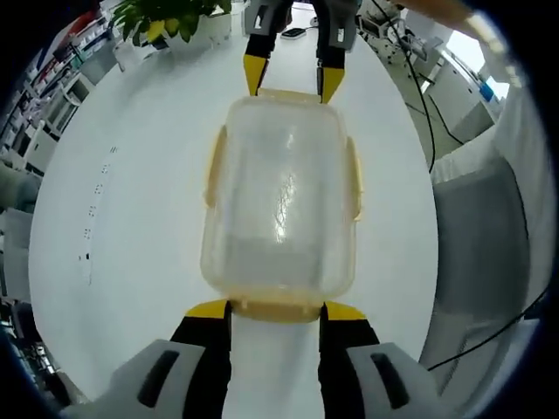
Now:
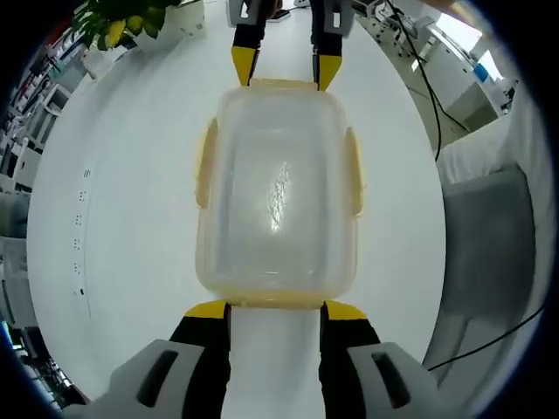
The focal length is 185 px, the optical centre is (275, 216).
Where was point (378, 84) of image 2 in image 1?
[377, 97]
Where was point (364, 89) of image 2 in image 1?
[364, 100]
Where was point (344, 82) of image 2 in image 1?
[347, 94]
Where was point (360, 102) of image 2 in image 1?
[359, 111]
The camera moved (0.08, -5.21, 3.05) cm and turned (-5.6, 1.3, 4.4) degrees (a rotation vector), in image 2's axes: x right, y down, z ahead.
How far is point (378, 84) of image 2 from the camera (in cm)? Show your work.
Same point in image 1: (377, 97)
Lens distortion: too large to triangulate
Estimated depth: about 23.0 cm
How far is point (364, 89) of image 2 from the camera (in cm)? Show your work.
Same point in image 1: (364, 100)
Lens distortion: too large to triangulate
Estimated depth: about 22.5 cm
